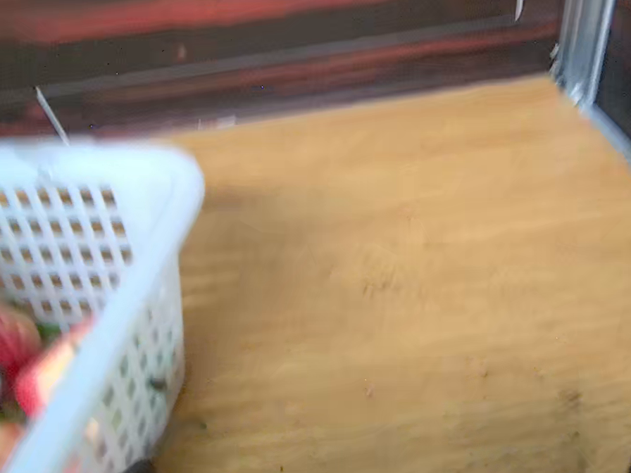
<question>Estimate how far from the lens the surface at 220,363 is. (Unit: cm)</question>
<answer>26.1 centimetres.</answer>
<question>Please report the distance between the lens and the surface at 71,248. (Unit: cm)</question>
<answer>24.3 centimetres.</answer>
<question>What's the distance from my viewpoint to the surface at 348,134? (Unit: cm)</question>
<answer>40.0 centimetres.</answer>
<question>How far back from the surface at 153,241 is the surface at 386,293 along the optical axis? (Unit: cm)</question>
<answer>9.9 centimetres.</answer>
